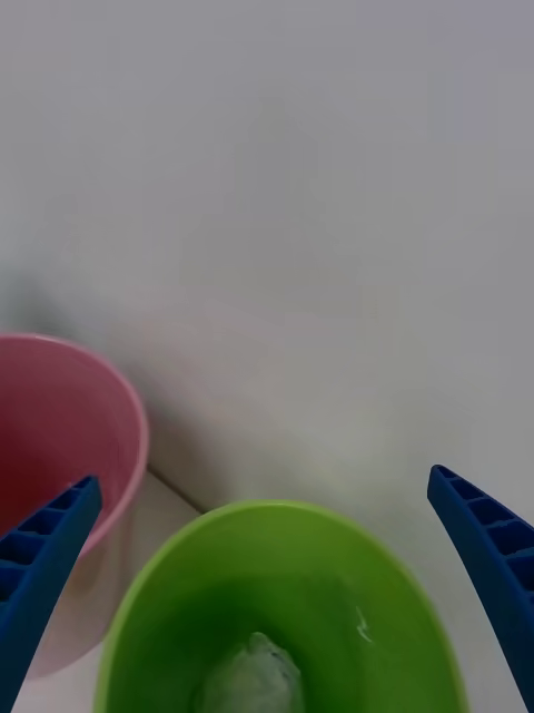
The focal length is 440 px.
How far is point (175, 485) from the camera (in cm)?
48.5
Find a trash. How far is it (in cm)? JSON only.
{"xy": [259, 675], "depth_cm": 32.2}
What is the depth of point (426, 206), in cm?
21.9
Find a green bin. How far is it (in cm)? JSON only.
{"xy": [277, 602], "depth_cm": 31.2}
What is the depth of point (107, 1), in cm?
24.8
